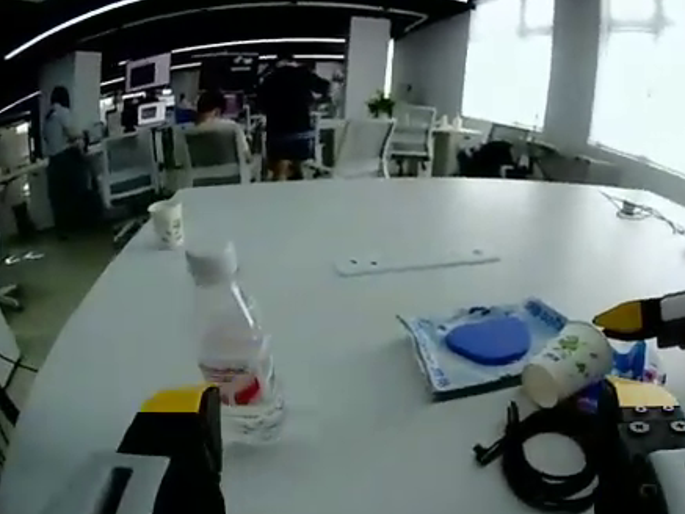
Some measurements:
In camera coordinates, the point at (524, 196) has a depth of 0.943 metres.
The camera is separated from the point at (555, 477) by 0.181 metres.
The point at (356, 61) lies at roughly 4.930 metres from the camera.
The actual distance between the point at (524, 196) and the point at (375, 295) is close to 0.764 metres.
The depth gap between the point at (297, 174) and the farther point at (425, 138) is 0.601 metres.
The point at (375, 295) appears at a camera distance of 0.459 metres.
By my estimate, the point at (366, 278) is 0.504 metres from the camera.
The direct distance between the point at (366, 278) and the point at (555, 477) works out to 0.377 metres.
